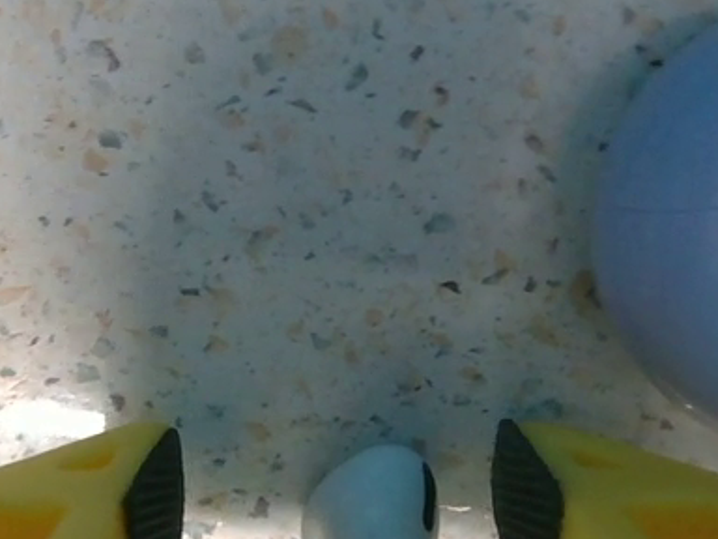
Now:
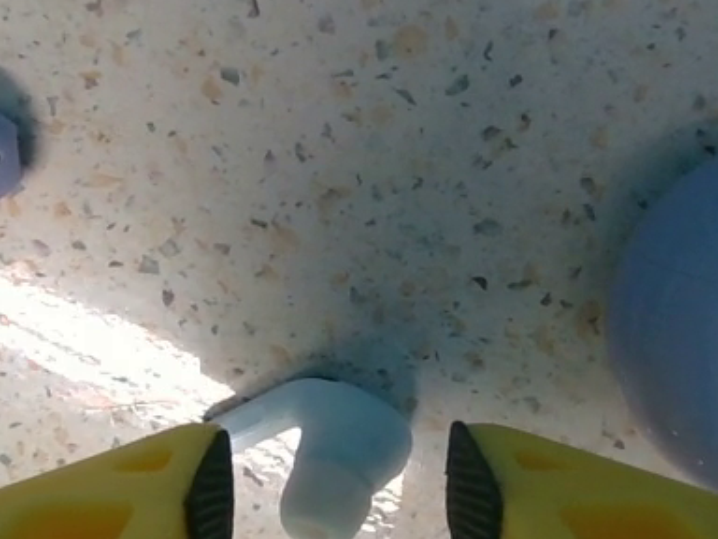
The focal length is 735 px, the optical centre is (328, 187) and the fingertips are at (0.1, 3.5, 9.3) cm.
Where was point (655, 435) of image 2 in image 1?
[697, 406]
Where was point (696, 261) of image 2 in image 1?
[675, 191]
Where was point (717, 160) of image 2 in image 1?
[667, 71]
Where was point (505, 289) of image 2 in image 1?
[481, 286]
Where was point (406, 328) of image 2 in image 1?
[386, 361]
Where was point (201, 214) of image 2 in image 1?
[124, 300]
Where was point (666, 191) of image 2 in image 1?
[622, 125]
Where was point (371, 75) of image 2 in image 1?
[259, 94]
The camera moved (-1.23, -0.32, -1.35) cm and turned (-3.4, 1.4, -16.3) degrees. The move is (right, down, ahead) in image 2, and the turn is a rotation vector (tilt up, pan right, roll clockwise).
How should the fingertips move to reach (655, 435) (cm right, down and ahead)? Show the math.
Match in image 1: (697, 406)
Lens distortion: small
Without the rotation = (697, 406) rotated by (3.4, -1.4, 16.3) degrees = (601, 447)
Disparity in x = 601 - 655 = -54 px
Pixels from centre = 601 - 328 = 273 px
Depth = (focal length · move right - pixels from centre · move ahead) / disparity = (735 · (-1.23) - 273 · (-1.35)) / (-54) = (-904.05 - (-368.55)) / (-54) = -535.5 / (-54) = 9.9 cm
Right of the camera = (x - centre x) · depth / focal length = (655 - 328) · 9.9 / 735 = 4.4 cm
Down from the camera = (y - centre y) · depth / focal length = (435 - 187) · 9.9 / 735 = 3.3 cm
Offset = (right, down, depth) - fingertips = (4.4, 3.3, 9.9) - (0.1, 3.5, 9.3) = (4.3, -0.2, 0.6) cm
Between the fingers? maybe
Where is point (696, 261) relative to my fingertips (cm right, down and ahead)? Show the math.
Match in image 1: (675, 191)
Lens distortion: small
Without the rotation = (675, 191) rotated by (3.4, -1.4, 16.3) degrees = (644, 242)
Disparity in x = 644 - 696 = -52 px
Pixels from centre = 644 - 328 = 316 px
Depth = (focal length · move right - pixels from centre · move ahead) / disparity = (735 · (-1.23) - 316 · (-1.35)) / (-52) = (-904.05 - (-426.6)) / (-52) = -477.45 / (-52) = 9.2 cm
Right of the camera = (x - centre x) · depth / focal length = (696 - 328) · 9.2 / 735 = 4.6 cm
Down from the camera = (y - centre y) · depth / focal length = (261 - 187) · 9.2 / 735 = 0.9 cm
Offset = (right, down, depth) - fingertips = (4.6, 0.9, 9.2) - (0.1, 3.5, 9.3) = (4.5, -2.6, -0.1) cm
Between the fingers? no
